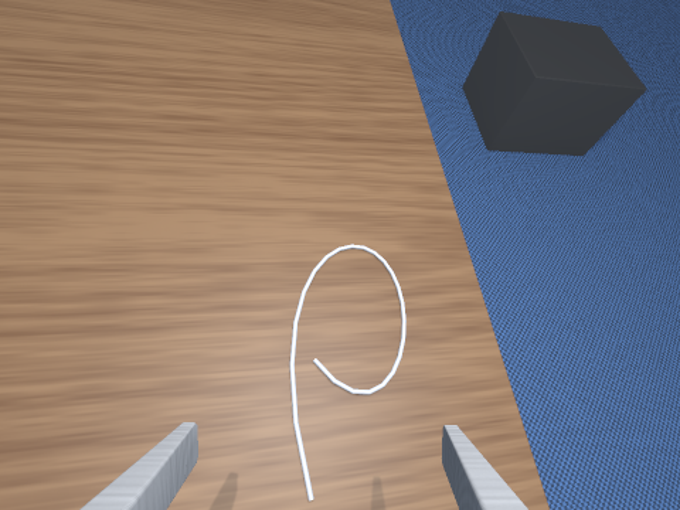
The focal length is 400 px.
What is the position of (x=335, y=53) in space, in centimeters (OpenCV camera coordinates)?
(-0.6, -27.6, 54.1)

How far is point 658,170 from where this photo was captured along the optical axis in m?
1.675

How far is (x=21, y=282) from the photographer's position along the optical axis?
1.041ft

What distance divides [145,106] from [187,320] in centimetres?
25.3

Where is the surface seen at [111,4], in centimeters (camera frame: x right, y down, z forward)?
(-28.7, -31.4, 50.9)

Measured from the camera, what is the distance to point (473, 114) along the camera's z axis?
5.350 ft

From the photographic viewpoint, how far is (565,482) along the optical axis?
95.9 cm

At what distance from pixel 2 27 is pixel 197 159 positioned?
0.927 ft

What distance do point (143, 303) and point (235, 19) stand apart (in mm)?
418

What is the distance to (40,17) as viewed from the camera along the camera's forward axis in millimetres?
474

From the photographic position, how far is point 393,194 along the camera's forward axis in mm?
429

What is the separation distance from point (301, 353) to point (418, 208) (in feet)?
0.662

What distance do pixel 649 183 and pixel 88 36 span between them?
1966mm

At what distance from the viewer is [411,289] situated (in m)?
0.373

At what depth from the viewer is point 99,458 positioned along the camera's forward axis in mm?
268

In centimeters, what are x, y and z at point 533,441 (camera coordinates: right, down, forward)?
(49.7, 47.7, 99.7)

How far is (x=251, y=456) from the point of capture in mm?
282
